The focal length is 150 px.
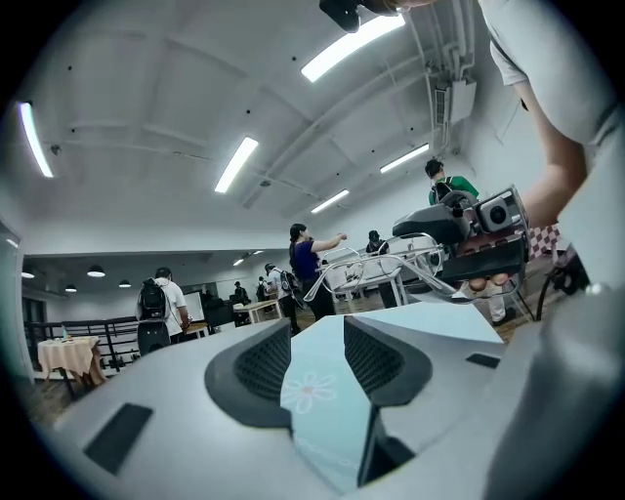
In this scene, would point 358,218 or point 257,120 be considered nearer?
point 257,120

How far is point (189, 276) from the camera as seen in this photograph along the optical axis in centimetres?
450.0

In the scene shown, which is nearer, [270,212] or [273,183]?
[273,183]

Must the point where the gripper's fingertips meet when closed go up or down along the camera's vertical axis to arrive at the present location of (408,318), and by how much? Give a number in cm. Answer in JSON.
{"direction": "down", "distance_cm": 24.8}

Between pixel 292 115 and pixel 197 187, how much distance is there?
100.47 inches

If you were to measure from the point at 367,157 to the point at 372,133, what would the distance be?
75.9cm

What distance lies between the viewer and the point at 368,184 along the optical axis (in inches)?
168.67

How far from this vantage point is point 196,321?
1.501 metres

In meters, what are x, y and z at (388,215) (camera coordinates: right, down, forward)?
(2.225, -0.986, 4.192)

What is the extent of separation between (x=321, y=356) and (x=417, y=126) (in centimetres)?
436.4

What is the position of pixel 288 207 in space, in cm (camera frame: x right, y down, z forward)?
(-87.0, -131.9, 472.0)

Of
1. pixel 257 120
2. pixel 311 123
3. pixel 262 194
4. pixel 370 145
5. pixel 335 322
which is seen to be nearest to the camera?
pixel 335 322

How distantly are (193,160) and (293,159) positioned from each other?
6.461 ft

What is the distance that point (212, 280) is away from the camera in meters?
4.982

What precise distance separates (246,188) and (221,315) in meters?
2.918

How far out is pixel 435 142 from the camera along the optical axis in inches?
109.16

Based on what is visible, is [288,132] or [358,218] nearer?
[288,132]

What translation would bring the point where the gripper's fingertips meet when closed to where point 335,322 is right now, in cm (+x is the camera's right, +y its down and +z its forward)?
(10.7, 37.2, 67.0)

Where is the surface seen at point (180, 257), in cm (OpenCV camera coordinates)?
(-495.1, 35.8, 432.1)

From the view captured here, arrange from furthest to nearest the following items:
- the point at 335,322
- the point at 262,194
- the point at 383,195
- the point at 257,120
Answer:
the point at 383,195 → the point at 262,194 → the point at 257,120 → the point at 335,322

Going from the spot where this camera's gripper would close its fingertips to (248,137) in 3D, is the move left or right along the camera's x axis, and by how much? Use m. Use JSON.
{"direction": "left", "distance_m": 0.825}

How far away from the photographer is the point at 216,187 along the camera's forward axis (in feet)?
6.715

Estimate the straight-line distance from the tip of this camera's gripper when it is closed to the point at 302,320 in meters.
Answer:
3.725

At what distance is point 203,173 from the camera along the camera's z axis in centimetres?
247.3

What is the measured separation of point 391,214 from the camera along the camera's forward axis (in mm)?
4138

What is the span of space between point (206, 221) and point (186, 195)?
0.752 metres

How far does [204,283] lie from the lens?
188.66 inches
